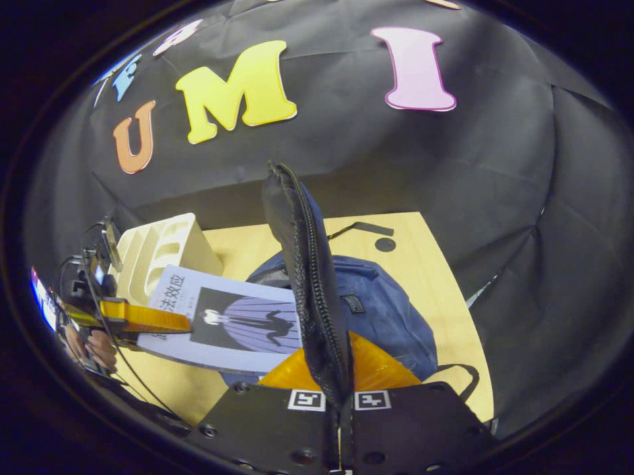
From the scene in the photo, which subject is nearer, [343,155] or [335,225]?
[343,155]

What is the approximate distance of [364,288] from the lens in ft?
1.311

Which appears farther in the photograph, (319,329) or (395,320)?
(395,320)

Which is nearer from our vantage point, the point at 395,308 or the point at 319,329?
the point at 319,329

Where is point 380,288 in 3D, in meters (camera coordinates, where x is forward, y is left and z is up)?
(0.392, -0.121, -0.109)

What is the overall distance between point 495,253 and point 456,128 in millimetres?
502

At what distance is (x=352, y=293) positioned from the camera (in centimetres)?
38.7

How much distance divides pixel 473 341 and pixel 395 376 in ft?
1.262

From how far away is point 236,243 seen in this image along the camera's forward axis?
2.341ft

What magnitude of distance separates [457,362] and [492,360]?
579mm

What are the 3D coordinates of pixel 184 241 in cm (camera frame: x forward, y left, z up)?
(44.2, 31.1, -0.1)

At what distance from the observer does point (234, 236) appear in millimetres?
750

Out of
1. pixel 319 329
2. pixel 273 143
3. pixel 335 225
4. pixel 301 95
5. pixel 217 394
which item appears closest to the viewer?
pixel 319 329

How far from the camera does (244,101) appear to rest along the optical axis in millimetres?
465

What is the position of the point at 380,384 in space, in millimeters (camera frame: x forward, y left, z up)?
(71, -26, -72)

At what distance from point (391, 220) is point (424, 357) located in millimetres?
503

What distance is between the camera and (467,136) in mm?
403

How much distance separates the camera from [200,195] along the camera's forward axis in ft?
2.233

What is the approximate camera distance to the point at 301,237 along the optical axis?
0.361ft

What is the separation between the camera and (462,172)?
0.477 m

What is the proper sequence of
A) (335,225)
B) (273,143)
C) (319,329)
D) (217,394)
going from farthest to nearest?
1. (335,225)
2. (273,143)
3. (217,394)
4. (319,329)

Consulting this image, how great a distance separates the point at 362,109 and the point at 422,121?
150mm

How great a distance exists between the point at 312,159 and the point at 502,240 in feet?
2.217
